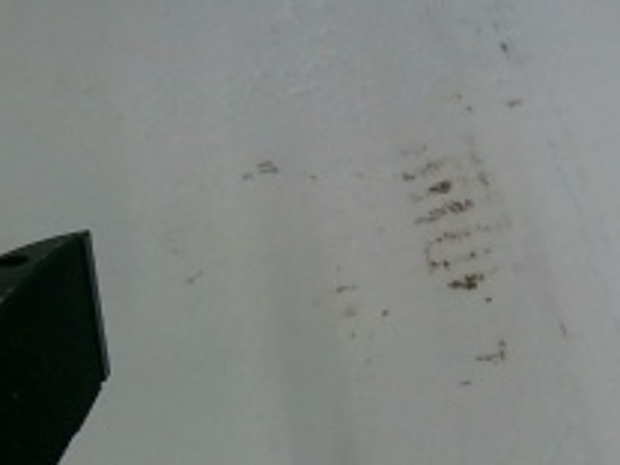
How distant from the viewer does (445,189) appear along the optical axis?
29.6 cm

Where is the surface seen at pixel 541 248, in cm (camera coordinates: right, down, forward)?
(10.5, 0.7, 29.1)

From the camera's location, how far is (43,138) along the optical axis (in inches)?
11.45

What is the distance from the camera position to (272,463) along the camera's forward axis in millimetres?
258

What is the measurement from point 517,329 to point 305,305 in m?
0.09

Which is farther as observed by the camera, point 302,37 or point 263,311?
point 302,37

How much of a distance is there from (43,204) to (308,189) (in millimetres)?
114

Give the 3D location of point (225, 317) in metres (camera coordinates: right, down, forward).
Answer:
(-0.035, 0.035, 0.274)

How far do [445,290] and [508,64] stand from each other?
0.397 feet

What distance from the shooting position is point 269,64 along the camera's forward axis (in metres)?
0.31

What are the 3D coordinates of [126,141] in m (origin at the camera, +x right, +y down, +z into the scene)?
(-0.082, -0.041, 0.293)

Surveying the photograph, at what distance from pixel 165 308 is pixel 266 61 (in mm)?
125

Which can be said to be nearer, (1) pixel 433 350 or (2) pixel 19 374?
(2) pixel 19 374

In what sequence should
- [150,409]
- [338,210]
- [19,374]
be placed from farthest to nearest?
[338,210] > [150,409] > [19,374]

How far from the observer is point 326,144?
29.8 cm

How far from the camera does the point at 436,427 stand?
0.872ft

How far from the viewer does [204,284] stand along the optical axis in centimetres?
27.7

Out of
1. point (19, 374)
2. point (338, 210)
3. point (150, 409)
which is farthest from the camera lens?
point (338, 210)

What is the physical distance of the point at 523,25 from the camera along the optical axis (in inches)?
12.75

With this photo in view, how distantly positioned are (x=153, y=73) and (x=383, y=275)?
142mm

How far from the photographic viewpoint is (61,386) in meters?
0.09

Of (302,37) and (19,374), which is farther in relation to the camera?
(302,37)

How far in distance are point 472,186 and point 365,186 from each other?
0.05m
